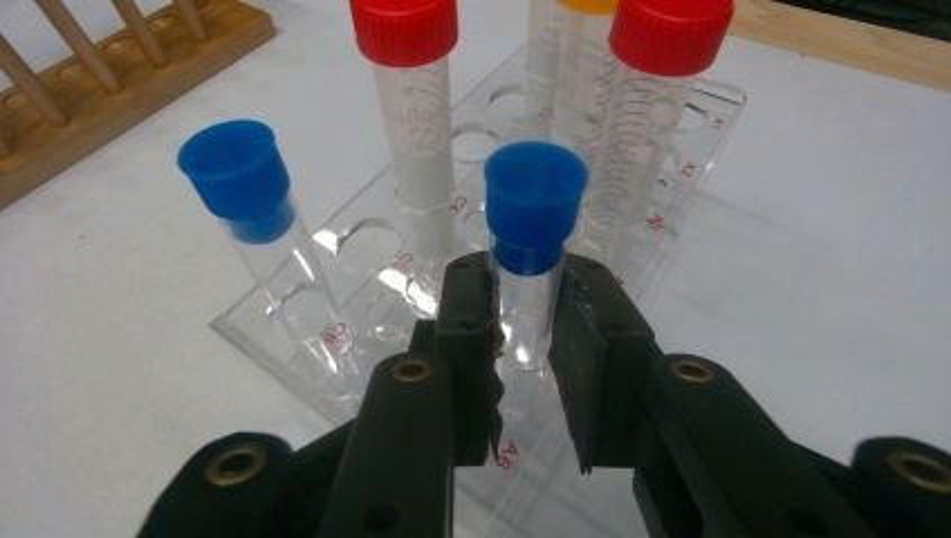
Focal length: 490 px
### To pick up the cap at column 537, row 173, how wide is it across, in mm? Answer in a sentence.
Edge to edge, the cap at column 537, row 173 spans 12 millimetres.

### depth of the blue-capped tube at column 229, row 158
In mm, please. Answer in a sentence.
Along the camera's viewing axis, the blue-capped tube at column 229, row 158 is 83 millimetres out.

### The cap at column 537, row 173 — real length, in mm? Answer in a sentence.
Measured end to end, the cap at column 537, row 173 is approximately 20 millimetres.

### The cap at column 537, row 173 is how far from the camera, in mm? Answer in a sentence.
Looking through the camera, the cap at column 537, row 173 is about 65 millimetres away.

